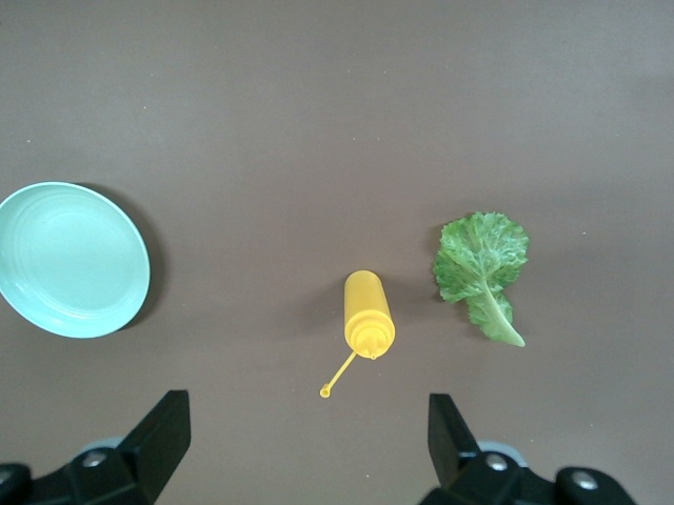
Suppose the camera were aimed squarely at the yellow squeeze bottle located at <369, 325>. Which way, left or right, should it pan to center the green lettuce leaf?
right
If you scanned the image starting at its right edge, which would you reach last, the green lettuce leaf or the yellow squeeze bottle located at <369, 325>?
the yellow squeeze bottle
